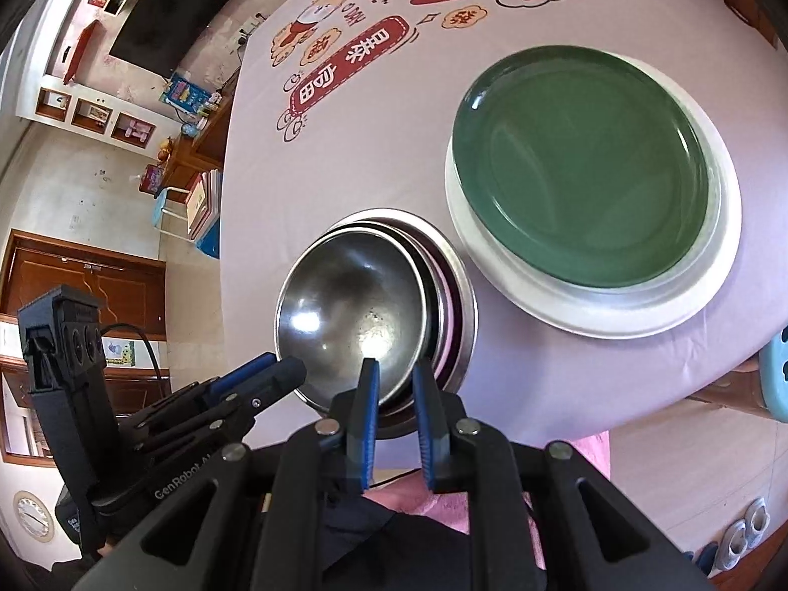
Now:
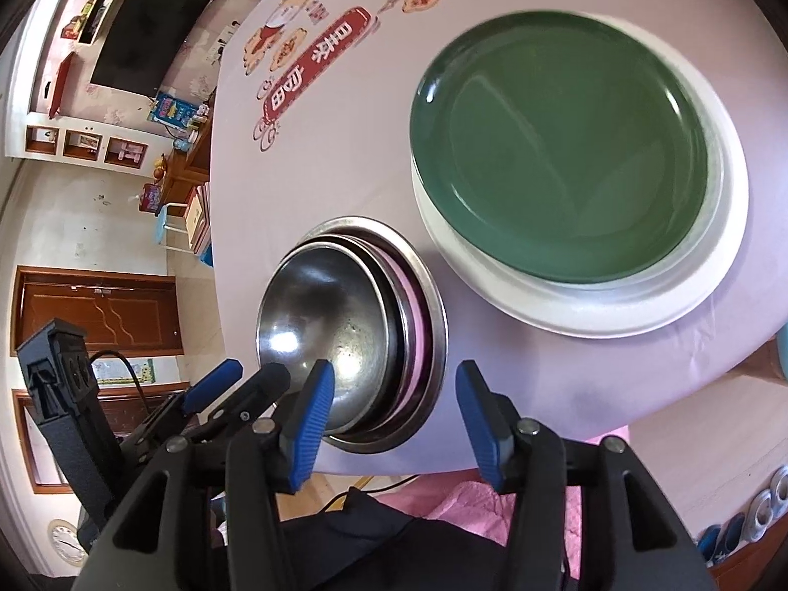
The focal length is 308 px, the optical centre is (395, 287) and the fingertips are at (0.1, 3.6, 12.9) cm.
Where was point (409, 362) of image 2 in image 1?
[440, 350]
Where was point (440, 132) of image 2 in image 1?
[481, 139]
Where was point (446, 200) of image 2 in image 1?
[481, 201]
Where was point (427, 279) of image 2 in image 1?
[461, 272]
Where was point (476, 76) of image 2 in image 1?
[518, 95]
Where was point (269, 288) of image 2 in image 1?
[298, 268]
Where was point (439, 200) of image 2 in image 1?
[474, 201]
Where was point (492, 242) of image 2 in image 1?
[519, 244]
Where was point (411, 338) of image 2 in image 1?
[445, 327]
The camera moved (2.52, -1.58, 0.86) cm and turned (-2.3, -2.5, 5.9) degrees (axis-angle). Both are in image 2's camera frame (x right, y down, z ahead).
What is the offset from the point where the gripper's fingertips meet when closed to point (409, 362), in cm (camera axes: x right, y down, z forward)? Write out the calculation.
Same point in image 1: (440, 350)
Lens distortion: small
Without the rotation = (440, 350) rotated by (2.3, 2.5, -5.9) degrees = (459, 332)
Disparity in x = 459 - 409 = 50 px
Pixels from centre = 459 - 395 = 64 px
Depth = (focal length * move right - pixels from centre * move ahead) / disparity = (308 * 2.52 - 64 * 0.86) / 50 = (776.16 - 55.04) / 50 = 721.12 / 50 = 14.4 cm
Right of the camera = (x - centre x) * depth / focal length = (409 - 395) * 14.4 / 308 = 0.7 cm
Down from the camera = (y - centre y) * depth / focal length = (362 - 287) * 14.4 / 308 = 3.5 cm
From the fingertips = (right, down, depth) - fingertips = (0.7, 3.5, 14.4) - (0.1, 3.6, 12.9) = (0.6, -0.1, 1.5) cm
Between the fingers? maybe
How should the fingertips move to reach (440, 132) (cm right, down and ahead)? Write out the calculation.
Same point in image 1: (481, 139)
Lens distortion: too large to triangulate
Depth by eye ~ 16.2 cm
Right of the camera ~ 2.6 cm
Down from the camera ~ -9.0 cm
From the fingertips = (right, down, depth) - fingertips = (2.6, -9.0, 16.2) - (0.1, 3.6, 12.9) = (2.5, -12.6, 3.3) cm
Between the fingers? no
